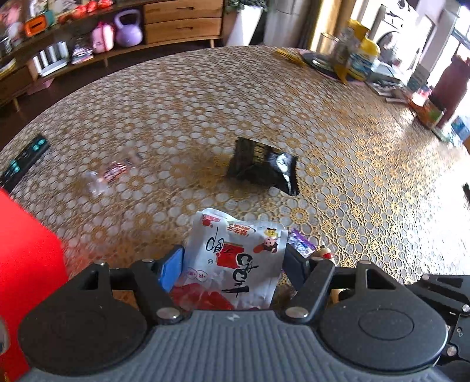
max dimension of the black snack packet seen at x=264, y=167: 7 cm
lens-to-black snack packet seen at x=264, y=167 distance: 21 cm
